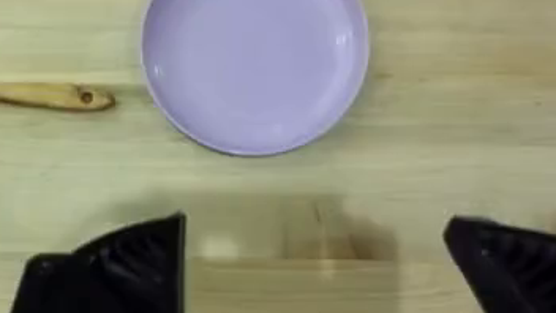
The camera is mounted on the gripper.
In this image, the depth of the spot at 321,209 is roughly 18.0 inches.
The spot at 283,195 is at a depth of 18.0 inches.
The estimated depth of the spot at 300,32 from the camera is 18.8 inches.
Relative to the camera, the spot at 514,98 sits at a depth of 19.4 inches.
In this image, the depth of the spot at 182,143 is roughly 17.9 inches.
